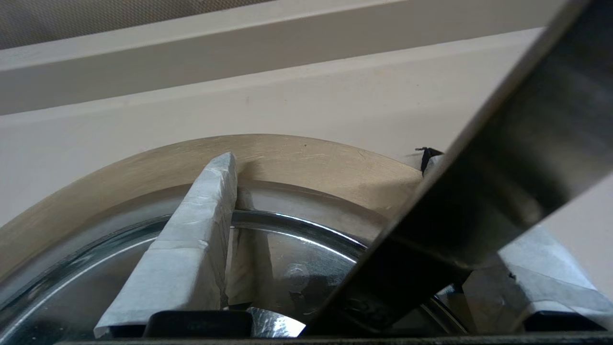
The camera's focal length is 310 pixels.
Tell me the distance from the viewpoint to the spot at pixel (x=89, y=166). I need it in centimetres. Close to 16.9 cm.
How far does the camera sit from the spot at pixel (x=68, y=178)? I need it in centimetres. Its depth is about 16.5 cm.
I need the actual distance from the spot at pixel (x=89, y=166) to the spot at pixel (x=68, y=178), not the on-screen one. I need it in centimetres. Roughly 1.2 cm in a straight line.
